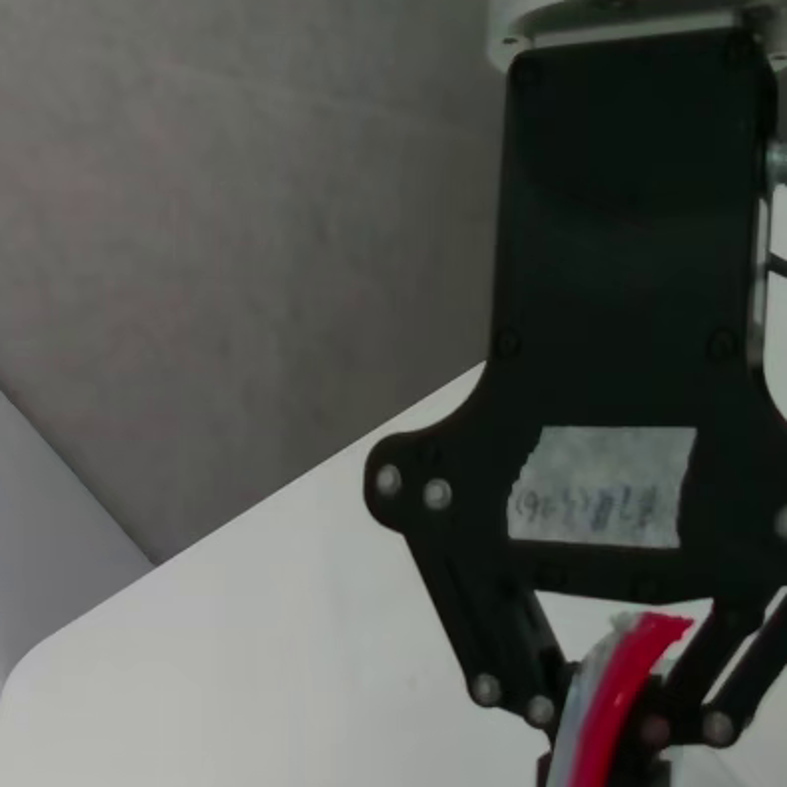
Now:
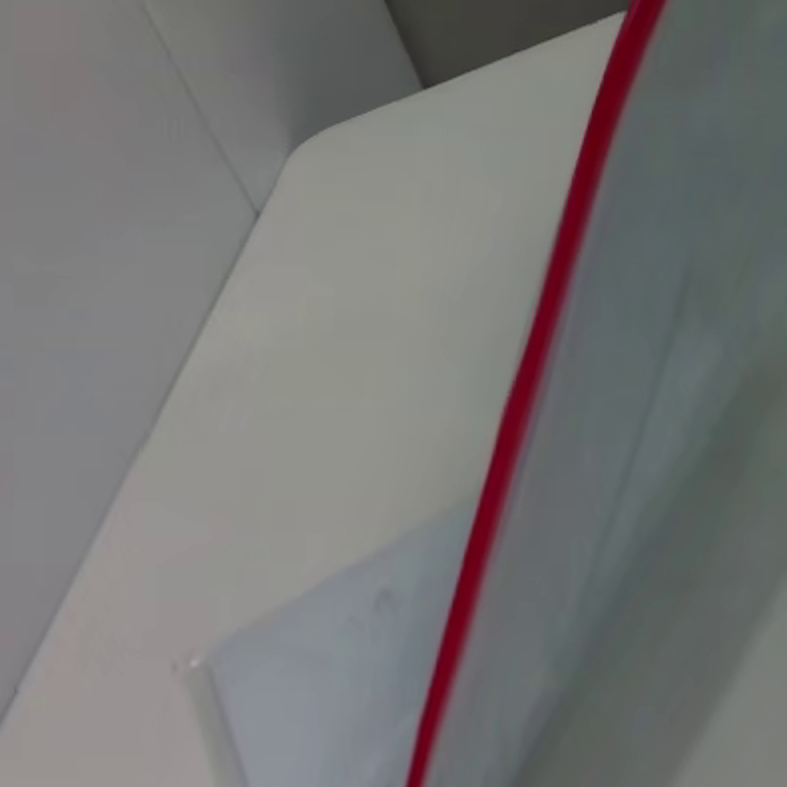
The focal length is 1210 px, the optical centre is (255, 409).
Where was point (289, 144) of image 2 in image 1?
[2, 666]
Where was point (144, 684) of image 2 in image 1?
out of view
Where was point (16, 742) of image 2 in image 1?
out of view
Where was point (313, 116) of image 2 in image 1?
[20, 622]
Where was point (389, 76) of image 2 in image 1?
[88, 540]
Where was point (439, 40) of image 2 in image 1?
[128, 489]
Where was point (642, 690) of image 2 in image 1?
out of view
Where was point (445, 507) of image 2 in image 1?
out of view
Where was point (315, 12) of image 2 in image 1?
out of view
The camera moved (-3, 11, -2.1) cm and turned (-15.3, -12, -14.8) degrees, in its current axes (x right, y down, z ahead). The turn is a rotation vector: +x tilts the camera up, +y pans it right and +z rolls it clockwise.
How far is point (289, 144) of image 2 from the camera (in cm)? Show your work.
Match in image 1: (2, 666)
Lens distortion: small
Corrected for the turn = (2, 666) rotated by (15.3, 12, 14.8) degrees = (246, 301)
Shift in y = 301 - 144 = 157 px
Pixels from centre = 301 - 409 = -108 px
Depth = (focal length × move down - pixels from centre × move ahead) / shift = (1210 × 11 - (-108) × (-2.1)) / 157 = (13310 - 226.8) / 157 = 13083.2 / 157 = 83.3 cm
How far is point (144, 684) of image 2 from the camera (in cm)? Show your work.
Match in image 1: out of view, so can't triangulate
Depth ≈ 45.3 cm
